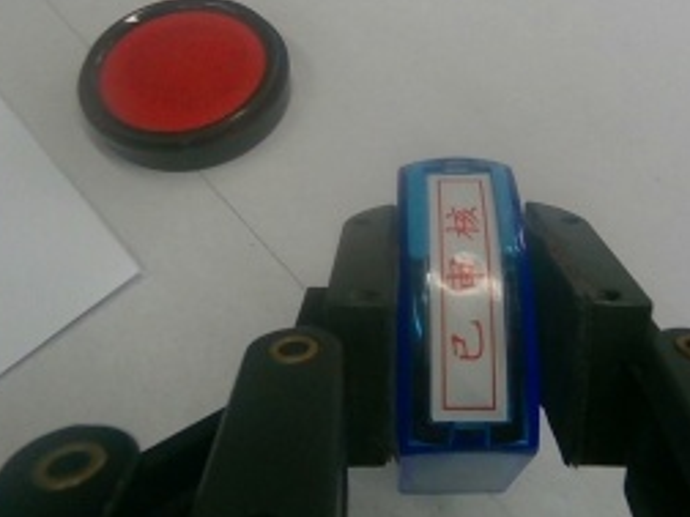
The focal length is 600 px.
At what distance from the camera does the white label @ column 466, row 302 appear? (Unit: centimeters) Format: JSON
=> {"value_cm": 8.7}
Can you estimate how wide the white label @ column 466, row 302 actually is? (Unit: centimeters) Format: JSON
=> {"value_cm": 1.0}
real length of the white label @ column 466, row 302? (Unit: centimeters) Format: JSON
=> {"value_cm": 3.8}
